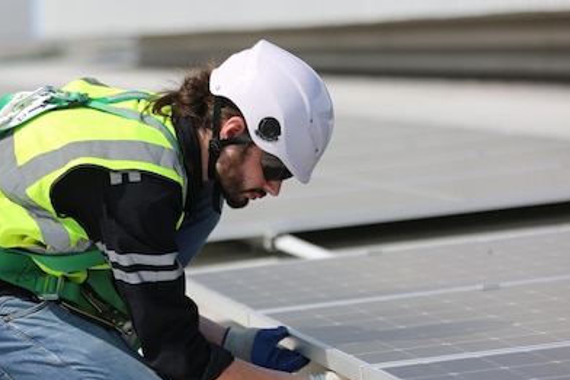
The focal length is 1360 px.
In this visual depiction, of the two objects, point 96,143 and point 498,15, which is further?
point 498,15

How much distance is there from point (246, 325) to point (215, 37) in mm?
28032

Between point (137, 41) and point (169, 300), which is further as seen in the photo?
point (137, 41)

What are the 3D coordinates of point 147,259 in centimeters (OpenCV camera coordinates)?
(-43, 22, 422)

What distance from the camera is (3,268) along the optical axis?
4725 millimetres

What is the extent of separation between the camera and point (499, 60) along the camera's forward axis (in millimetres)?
20737

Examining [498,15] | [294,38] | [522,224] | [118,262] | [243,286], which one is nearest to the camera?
[118,262]

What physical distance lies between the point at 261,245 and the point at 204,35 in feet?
85.2

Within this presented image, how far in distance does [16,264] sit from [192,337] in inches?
30.1

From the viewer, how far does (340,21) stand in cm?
2390

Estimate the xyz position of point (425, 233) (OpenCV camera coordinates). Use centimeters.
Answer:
(84, 26, 812)

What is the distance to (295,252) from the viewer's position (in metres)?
7.46

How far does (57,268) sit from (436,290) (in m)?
1.69

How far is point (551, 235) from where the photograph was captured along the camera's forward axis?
6.88m

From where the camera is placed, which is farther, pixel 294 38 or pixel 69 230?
pixel 294 38

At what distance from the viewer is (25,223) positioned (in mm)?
4432

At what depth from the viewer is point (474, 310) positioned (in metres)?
5.10

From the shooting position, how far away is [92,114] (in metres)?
4.51

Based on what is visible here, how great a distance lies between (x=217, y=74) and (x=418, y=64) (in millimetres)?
19322

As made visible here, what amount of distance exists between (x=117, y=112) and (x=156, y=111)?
131 mm

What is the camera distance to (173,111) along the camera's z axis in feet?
14.8

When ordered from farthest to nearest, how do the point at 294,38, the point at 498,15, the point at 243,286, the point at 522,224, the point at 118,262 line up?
the point at 294,38, the point at 498,15, the point at 522,224, the point at 243,286, the point at 118,262

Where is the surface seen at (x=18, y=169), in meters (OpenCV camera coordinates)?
(-0.88, -0.07, 4.44)
